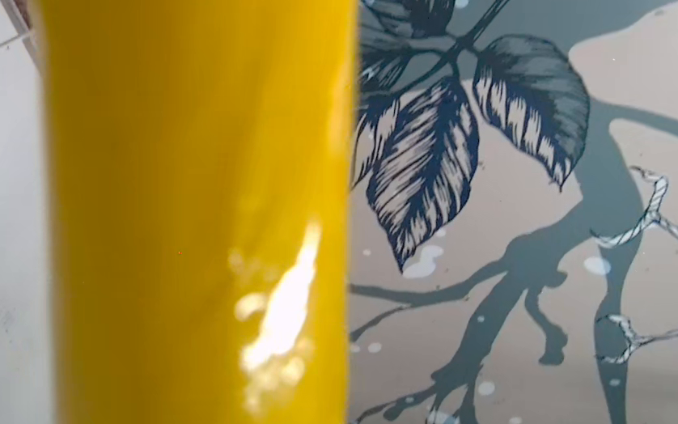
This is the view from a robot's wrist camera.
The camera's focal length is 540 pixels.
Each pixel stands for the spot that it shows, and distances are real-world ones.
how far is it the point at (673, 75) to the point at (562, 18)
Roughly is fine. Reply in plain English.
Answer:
About 3 inches apart.
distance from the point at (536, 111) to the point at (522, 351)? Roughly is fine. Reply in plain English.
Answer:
10 inches or so.
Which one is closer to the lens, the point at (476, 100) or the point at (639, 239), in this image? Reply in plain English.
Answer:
The point at (476, 100) is in front.
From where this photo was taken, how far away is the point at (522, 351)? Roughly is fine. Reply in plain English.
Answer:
24 inches from the camera.
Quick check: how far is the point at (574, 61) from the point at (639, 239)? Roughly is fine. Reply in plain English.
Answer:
About 6 inches, straight-line.
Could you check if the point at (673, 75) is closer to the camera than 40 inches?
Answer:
yes
